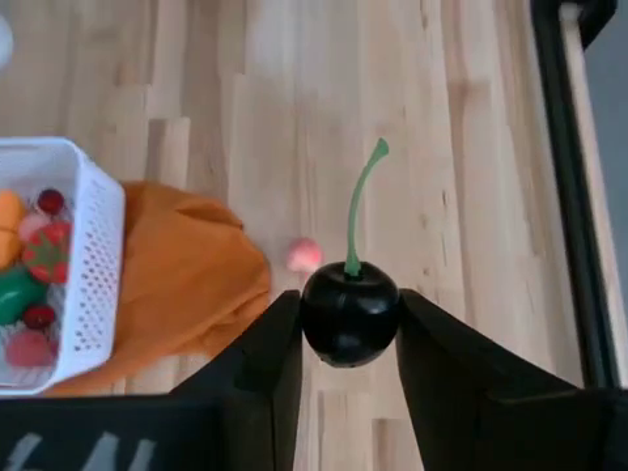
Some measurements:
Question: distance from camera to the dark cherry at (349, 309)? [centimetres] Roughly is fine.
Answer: 9 cm

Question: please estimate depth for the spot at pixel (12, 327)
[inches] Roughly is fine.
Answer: 15 in

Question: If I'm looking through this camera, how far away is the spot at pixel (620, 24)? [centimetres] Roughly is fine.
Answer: 143 cm

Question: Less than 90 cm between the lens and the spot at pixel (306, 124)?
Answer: yes

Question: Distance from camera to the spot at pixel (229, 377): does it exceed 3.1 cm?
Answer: yes

